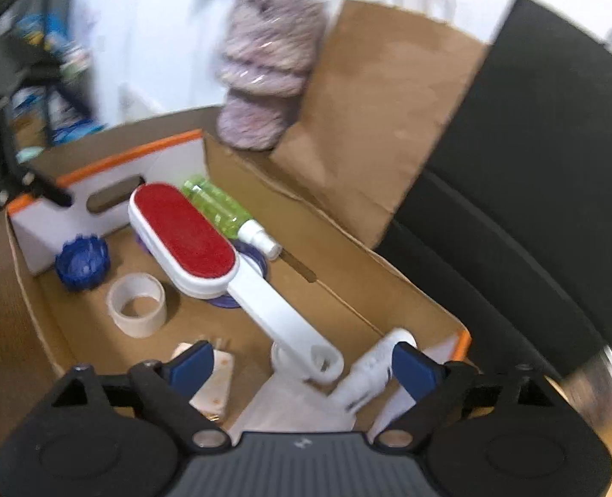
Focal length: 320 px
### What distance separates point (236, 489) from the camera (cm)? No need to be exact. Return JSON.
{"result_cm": 4}

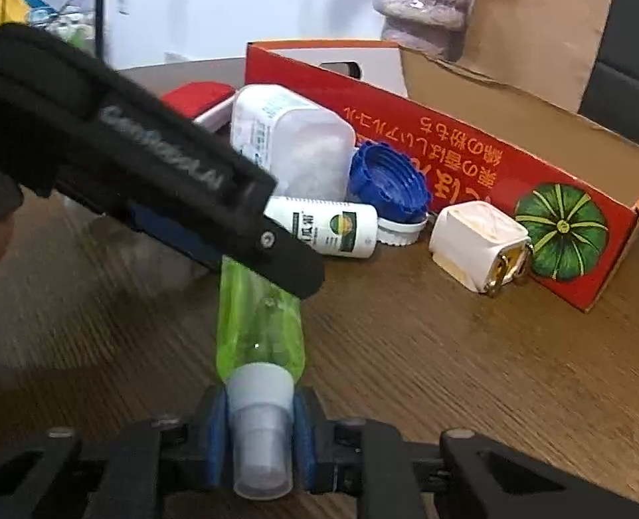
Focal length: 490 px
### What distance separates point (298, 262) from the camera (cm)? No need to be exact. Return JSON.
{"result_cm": 16}

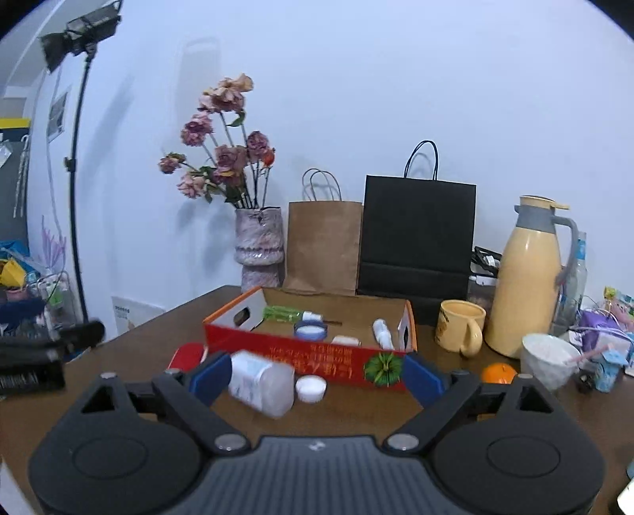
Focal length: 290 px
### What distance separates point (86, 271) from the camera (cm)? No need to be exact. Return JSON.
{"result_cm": 126}

